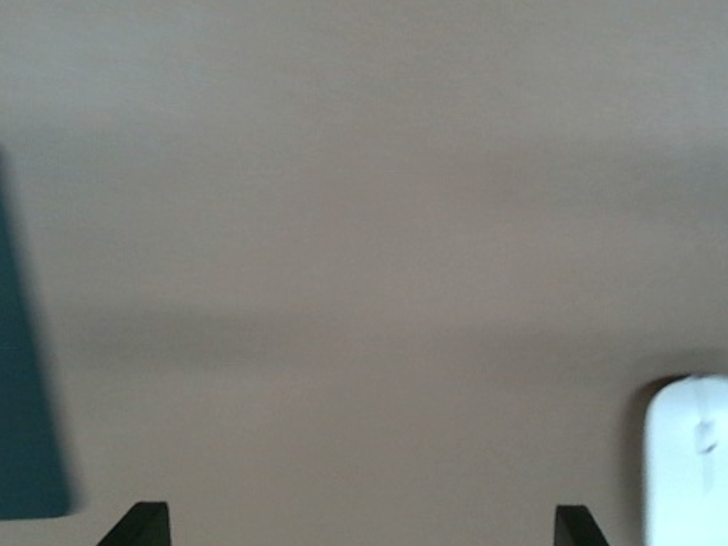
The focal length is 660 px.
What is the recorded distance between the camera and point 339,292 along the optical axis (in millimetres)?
332

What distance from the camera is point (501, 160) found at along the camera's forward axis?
313 millimetres

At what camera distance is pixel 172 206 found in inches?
12.87

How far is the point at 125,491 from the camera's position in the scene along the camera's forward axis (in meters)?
0.36

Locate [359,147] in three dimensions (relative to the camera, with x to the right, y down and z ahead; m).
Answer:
(-0.002, -0.060, 0.315)

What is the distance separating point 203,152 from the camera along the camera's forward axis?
0.32 meters

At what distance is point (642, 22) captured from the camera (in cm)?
29.5

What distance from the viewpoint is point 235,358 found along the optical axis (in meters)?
0.34

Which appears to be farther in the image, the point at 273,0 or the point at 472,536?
the point at 472,536

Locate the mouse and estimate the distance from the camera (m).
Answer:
(701, 469), 0.318 m

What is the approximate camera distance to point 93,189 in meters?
0.33

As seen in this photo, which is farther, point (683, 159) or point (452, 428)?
point (452, 428)

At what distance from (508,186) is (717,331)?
13.5cm

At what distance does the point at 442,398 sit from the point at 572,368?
0.07 m

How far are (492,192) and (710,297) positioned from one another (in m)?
0.12

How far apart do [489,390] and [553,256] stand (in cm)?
7.8

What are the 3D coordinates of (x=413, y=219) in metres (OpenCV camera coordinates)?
(0.025, -0.026, 0.322)

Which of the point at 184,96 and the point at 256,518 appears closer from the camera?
the point at 184,96
